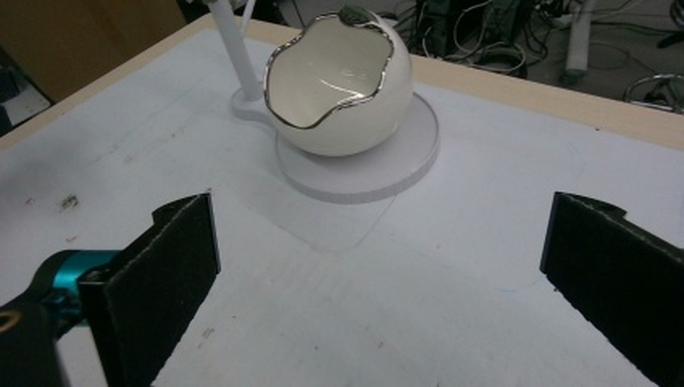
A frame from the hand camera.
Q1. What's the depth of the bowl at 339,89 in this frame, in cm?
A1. 36.5 cm.

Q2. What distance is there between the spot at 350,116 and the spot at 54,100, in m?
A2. 2.014 m.

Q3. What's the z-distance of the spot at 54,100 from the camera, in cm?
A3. 167.4 cm.

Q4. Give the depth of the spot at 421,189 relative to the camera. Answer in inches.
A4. 12.5 in.

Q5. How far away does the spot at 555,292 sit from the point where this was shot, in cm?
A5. 24.5 cm.

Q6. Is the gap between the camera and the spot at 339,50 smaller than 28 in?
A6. Yes.

